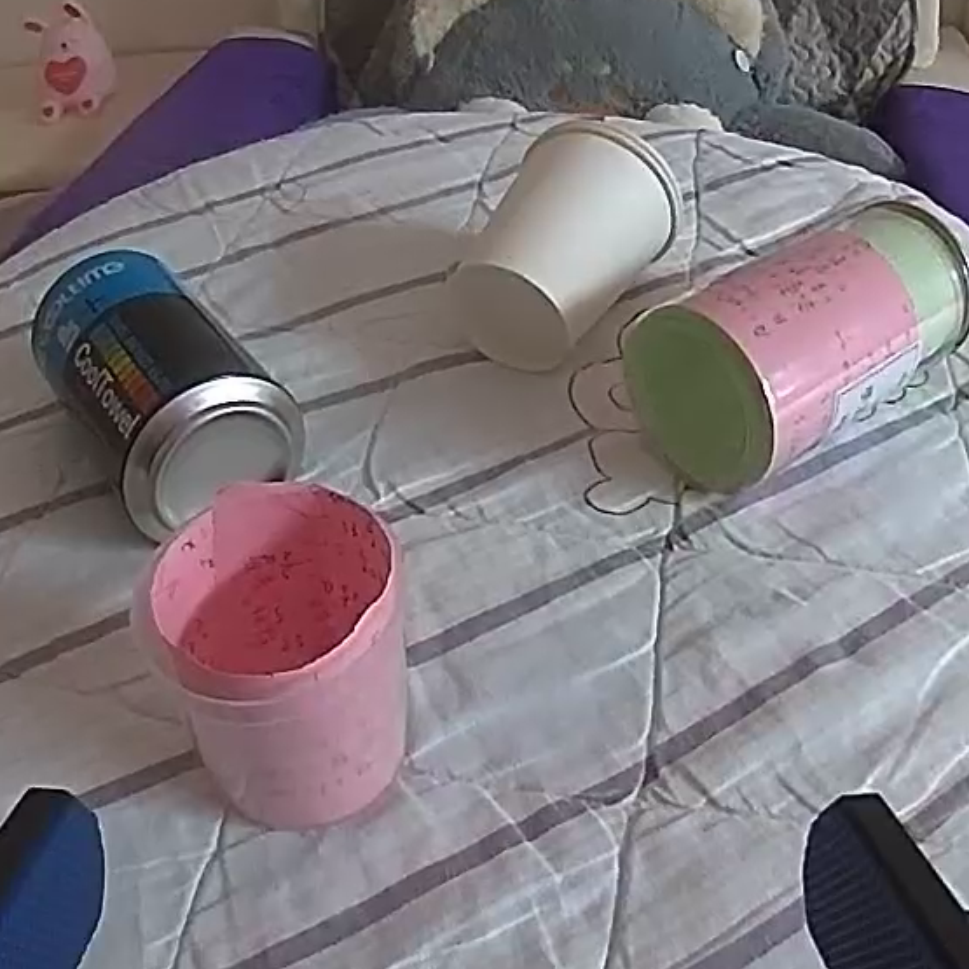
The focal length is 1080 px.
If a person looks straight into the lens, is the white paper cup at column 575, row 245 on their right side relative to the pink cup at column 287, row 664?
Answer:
no
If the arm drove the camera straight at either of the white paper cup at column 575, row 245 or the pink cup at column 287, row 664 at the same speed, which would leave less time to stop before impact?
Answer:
the pink cup
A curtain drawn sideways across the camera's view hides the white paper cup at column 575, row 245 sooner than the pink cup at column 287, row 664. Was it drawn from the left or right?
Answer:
right
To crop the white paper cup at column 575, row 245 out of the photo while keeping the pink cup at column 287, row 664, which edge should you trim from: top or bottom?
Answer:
top
